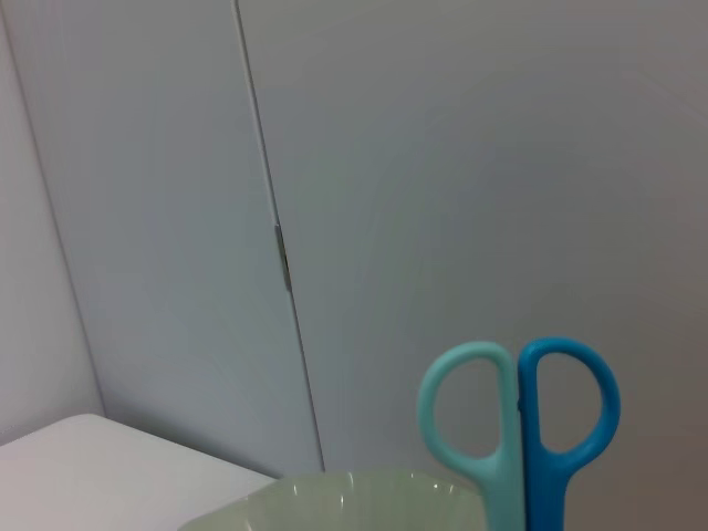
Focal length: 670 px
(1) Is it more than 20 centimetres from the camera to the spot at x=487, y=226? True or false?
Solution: True.
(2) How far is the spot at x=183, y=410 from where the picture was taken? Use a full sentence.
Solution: Along the camera's viewing axis, the spot at x=183, y=410 is 63.2 centimetres out.
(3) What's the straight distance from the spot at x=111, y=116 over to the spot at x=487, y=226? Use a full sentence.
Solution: A straight line from the spot at x=111, y=116 to the spot at x=487, y=226 would be 37.9 centimetres long.
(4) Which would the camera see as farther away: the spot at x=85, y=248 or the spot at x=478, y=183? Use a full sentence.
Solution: In terms of distance to the camera, between the spot at x=85, y=248 and the spot at x=478, y=183 the larger belongs to the spot at x=85, y=248.
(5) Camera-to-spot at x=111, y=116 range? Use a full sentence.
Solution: In this image, the depth of the spot at x=111, y=116 is roughly 57.4 centimetres.
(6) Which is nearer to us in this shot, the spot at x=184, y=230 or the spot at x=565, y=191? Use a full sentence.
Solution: In the comparison between the spot at x=184, y=230 and the spot at x=565, y=191, the closer to the camera is the spot at x=565, y=191.
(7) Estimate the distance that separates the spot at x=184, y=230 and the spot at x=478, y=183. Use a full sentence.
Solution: From the spot at x=184, y=230 to the spot at x=478, y=183 it is 28.7 centimetres.
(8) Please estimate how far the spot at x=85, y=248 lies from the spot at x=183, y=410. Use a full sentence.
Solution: In the real scene, the spot at x=85, y=248 and the spot at x=183, y=410 are separated by 19.8 centimetres, point to point.
